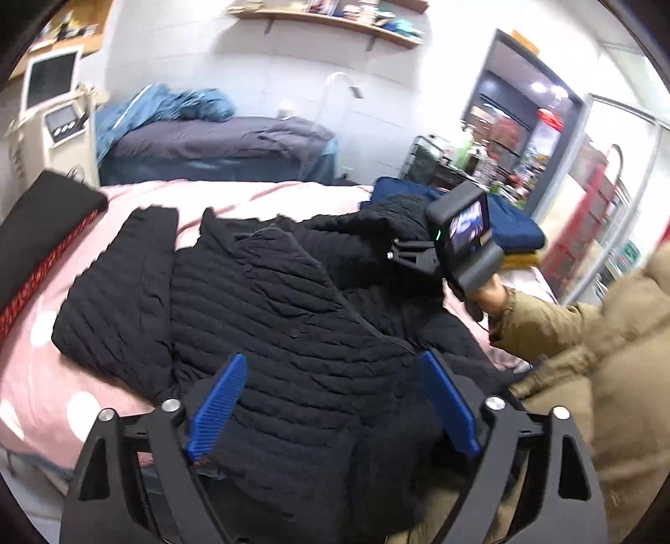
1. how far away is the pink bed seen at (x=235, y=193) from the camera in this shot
23 inches
